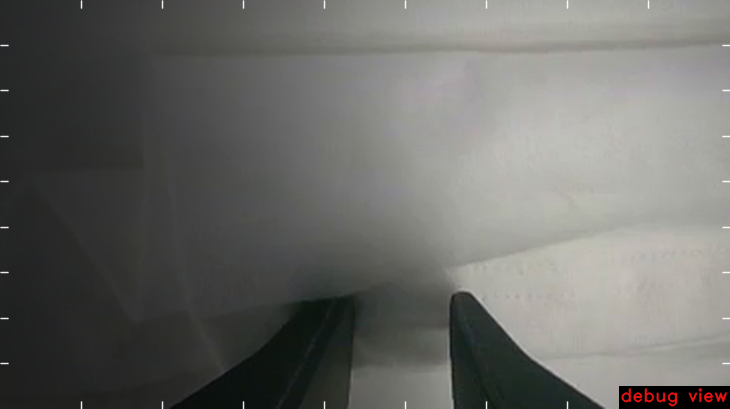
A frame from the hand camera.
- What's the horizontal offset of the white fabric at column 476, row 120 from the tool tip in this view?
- 15 mm right
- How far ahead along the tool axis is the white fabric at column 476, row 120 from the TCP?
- approximately 18 mm
